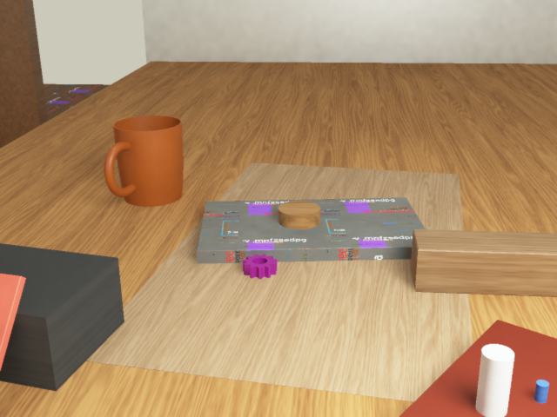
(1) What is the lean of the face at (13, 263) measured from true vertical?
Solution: About 90 degrees
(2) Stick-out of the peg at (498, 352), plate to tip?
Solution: About 36 mm
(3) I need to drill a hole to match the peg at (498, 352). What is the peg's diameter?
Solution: About 17 mm
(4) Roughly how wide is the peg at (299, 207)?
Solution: About 42 mm
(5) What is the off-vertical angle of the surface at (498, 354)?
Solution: About 90 degrees
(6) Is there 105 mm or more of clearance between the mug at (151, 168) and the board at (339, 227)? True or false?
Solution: False
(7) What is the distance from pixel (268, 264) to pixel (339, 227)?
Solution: About 105 mm
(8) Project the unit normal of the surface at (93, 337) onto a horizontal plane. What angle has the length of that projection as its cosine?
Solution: About 0 degrees
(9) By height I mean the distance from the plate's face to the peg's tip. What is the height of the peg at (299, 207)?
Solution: About 15 mm
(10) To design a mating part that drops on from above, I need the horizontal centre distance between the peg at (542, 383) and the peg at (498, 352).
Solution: About 31 mm
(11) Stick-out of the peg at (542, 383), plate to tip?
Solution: About 11 mm
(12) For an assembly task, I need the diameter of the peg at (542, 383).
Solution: About 7 mm
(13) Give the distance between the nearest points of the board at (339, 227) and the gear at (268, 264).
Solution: About 4 mm
